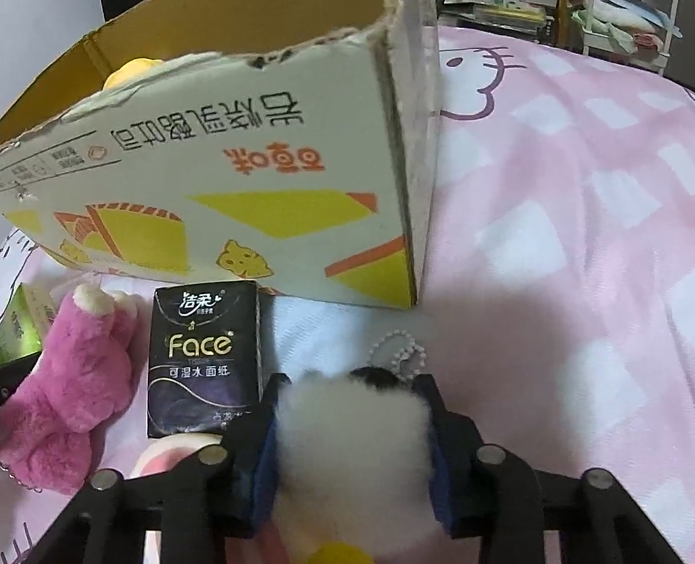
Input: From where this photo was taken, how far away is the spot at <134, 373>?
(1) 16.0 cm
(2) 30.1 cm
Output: 1
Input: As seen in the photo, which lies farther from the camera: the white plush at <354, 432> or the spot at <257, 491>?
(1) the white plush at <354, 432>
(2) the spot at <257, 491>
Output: 1
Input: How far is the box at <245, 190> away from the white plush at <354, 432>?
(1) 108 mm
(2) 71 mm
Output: 2
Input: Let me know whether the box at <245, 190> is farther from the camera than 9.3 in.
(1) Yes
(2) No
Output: 2
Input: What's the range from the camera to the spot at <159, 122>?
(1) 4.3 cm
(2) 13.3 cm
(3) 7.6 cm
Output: 3
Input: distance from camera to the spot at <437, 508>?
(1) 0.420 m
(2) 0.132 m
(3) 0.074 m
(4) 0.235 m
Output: 3
